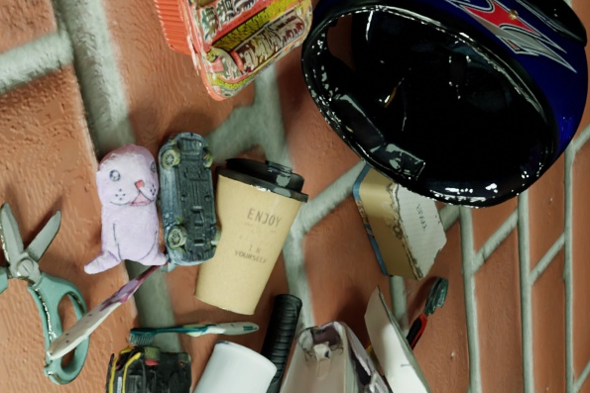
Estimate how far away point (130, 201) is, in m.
0.740
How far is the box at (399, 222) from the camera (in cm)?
114.0
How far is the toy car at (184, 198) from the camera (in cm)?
81.9
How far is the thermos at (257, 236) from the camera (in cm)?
86.2
